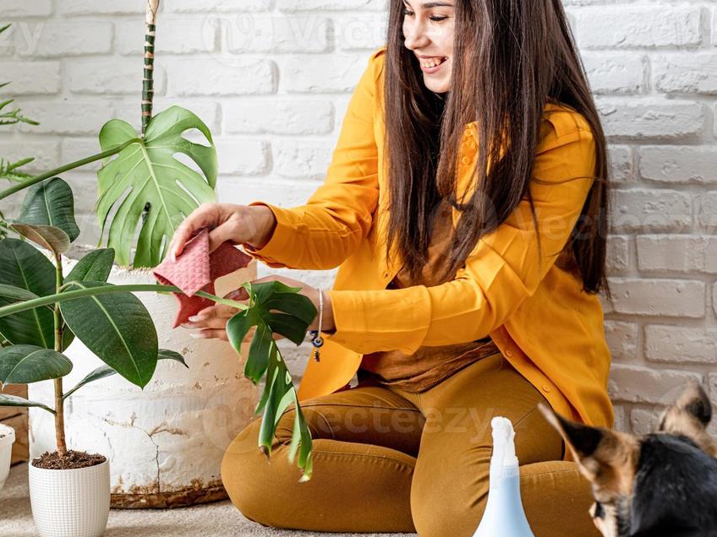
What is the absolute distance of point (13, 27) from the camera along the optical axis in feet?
9.08

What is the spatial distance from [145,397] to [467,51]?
0.93m

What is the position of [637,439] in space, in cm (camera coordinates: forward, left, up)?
(124, -30, -18)

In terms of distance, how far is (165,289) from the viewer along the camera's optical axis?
1.69 m

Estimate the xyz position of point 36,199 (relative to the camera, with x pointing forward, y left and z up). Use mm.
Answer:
(2087, 599, 128)

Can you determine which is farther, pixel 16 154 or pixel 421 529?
pixel 16 154

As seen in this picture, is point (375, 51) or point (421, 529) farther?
point (375, 51)

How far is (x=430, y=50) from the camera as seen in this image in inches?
83.2

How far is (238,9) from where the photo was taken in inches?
103

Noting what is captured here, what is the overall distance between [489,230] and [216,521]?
2.66 ft

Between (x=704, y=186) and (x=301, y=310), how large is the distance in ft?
3.62

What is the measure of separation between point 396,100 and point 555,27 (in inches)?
12.7

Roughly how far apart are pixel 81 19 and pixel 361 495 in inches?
53.4

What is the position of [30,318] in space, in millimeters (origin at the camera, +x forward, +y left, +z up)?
(2061, 601, -93)

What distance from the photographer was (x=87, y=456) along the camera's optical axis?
2181 mm

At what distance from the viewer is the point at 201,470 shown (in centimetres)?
235

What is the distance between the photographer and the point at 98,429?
2292mm

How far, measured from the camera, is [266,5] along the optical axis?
2.60m

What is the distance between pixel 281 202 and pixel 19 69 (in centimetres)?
75

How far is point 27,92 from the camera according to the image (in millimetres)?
2777

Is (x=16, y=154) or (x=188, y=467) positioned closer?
(x=188, y=467)
